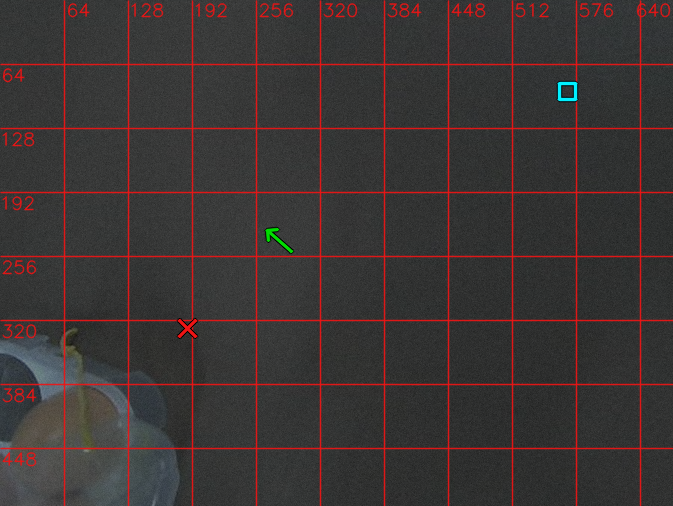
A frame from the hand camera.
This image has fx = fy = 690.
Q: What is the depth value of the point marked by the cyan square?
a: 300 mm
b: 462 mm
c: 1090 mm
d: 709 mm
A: a: 300 mm
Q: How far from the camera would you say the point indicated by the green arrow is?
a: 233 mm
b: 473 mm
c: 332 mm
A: c: 332 mm
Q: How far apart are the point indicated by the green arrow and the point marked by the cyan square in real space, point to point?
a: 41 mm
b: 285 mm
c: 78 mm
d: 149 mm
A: d: 149 mm
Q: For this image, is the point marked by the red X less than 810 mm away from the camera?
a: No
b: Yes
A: b: Yes
